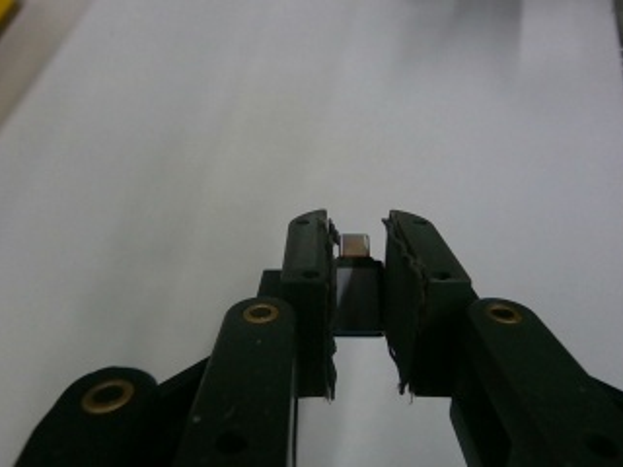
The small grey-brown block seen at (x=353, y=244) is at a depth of 9.5 cm.
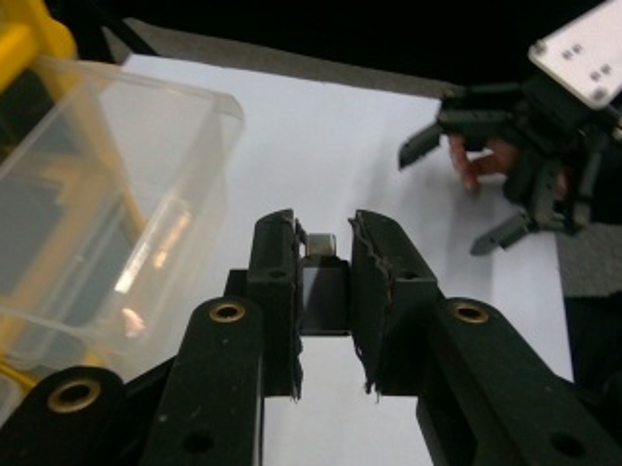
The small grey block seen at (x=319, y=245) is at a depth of 9.7 cm.
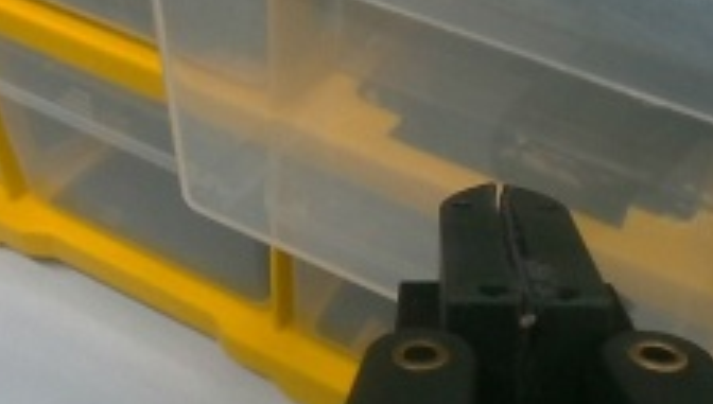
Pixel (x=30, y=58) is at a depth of 21.7 cm.
